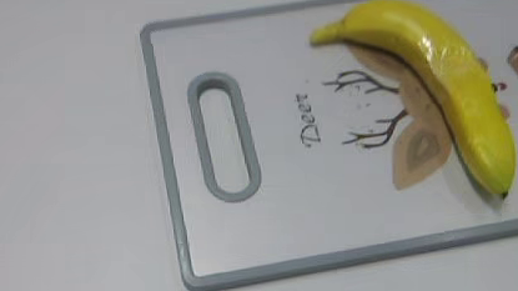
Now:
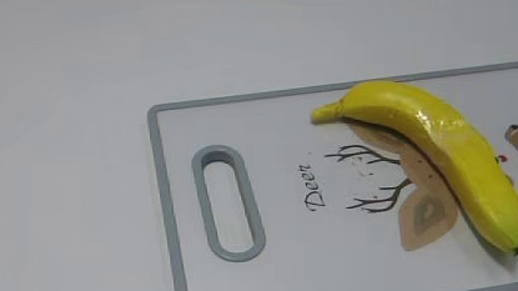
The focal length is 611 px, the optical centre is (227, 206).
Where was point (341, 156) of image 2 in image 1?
[339, 85]
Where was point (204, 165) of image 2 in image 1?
[199, 94]
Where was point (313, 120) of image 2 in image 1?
[313, 42]
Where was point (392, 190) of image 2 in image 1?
[388, 123]
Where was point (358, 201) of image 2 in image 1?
[354, 136]
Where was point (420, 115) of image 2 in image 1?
[422, 42]
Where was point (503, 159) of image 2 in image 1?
[502, 86]
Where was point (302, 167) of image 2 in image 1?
[299, 97]
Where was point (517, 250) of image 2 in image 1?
[504, 194]
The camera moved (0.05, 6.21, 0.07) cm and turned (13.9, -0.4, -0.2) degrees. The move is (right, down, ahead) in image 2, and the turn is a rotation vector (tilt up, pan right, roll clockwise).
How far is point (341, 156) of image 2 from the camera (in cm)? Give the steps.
In image 1: (339, 85)
Lens distortion: small
Without the rotation = (339, 85) rotated by (-13.9, 0.4, 0.2) degrees = (342, 235)
Shift in y = 235 - 156 = 79 px
Pixels from centre = 235 - 206 = 29 px
Depth = (focal length * move down - pixels from centre * move ahead) / shift = (611 * 6.21 - 29 * 0.07) / 79 = (3794.31 - 2.03) / 79 = 3792.28 / 79 = 48.0 cm
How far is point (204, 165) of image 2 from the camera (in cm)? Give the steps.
In image 1: (199, 94)
Lens distortion: small
Without the rotation = (199, 94) rotated by (-13.9, 0.4, 0.2) degrees = (204, 243)
Shift in y = 243 - 165 = 78 px
Pixels from centre = 243 - 206 = 37 px
Depth = (focal length * move down - pixels from centre * move ahead) / shift = (611 * 6.21 - 37 * 0.07) / 78 = (3794.31 - 2.59) / 78 = 3791.72 / 78 = 48.6 cm
